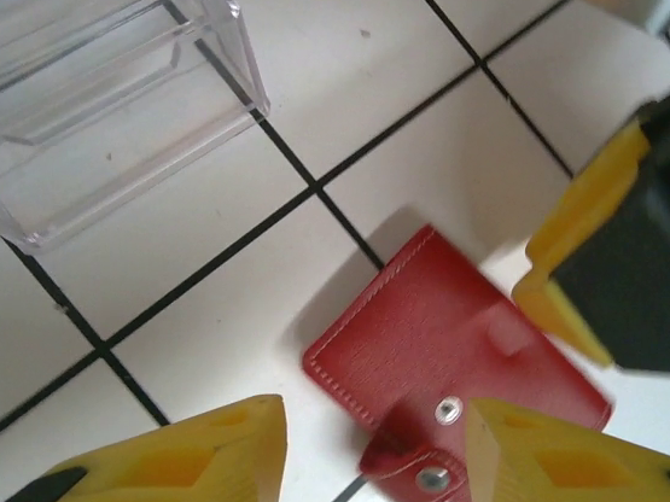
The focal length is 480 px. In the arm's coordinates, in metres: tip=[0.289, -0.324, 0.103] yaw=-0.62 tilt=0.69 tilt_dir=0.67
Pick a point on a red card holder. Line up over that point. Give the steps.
Red card holder: pixel (431, 339)
Spot straight below the gripper: (322, 383)
Gap right in the image ≈ 0.041 m
Gap up in the image ≈ 0.015 m
Image right, in the arm's axes = (cos(yaw), sin(yaw)) = (cos(-0.62), sin(-0.62)) = (0.814, -0.581)
Image up, in the arm's axes = (-sin(yaw), cos(yaw)) = (0.581, 0.814)
Move = gap right * image right + gap up * image up = 0.041 * (0.814, -0.581) + 0.015 * (0.581, 0.814) = (0.042, -0.012) m
Goal = tip + move = (0.289, -0.324) + (0.042, -0.012) = (0.331, -0.336) m
Distance to move = sqrt(0.042^2 + (-0.012)^2) = 0.044 m
Lined up before moving (within 0.02 m)? 0.044 >= 0.02, so no
